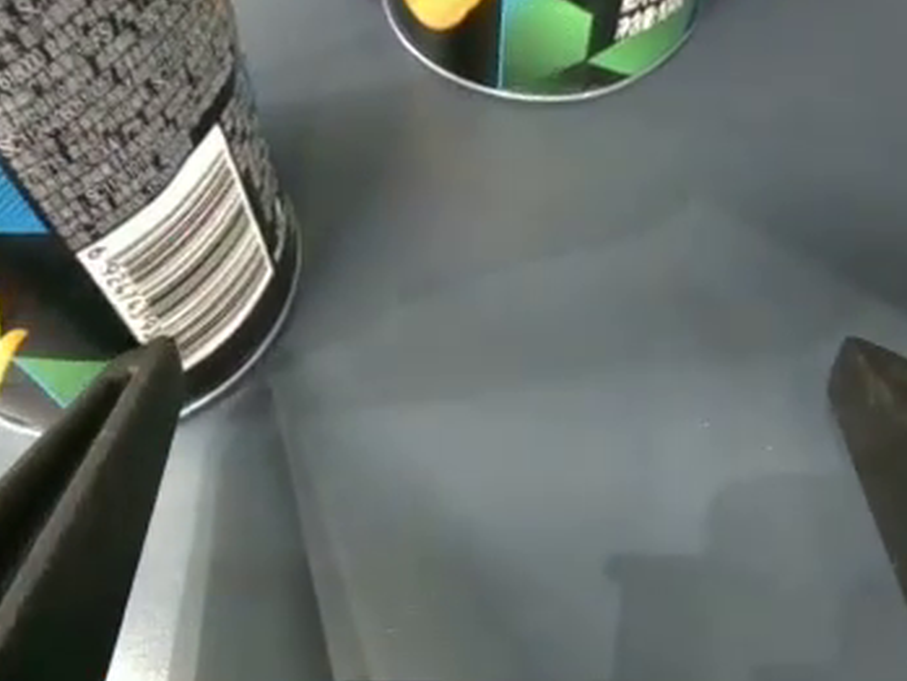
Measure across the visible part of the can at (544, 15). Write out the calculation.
Physical span ≈ 6.0 cm
Edge pixels: (388, 15), (695, 15)
Apparent span = 695 - 388 = 307 px
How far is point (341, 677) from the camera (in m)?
0.123
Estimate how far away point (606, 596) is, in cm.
12.7
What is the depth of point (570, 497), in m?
0.134
